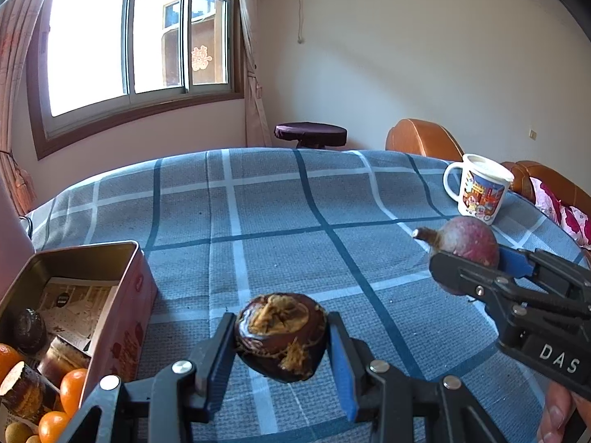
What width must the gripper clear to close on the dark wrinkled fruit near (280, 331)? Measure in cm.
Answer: 3.9
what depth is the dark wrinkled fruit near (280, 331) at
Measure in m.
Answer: 0.098
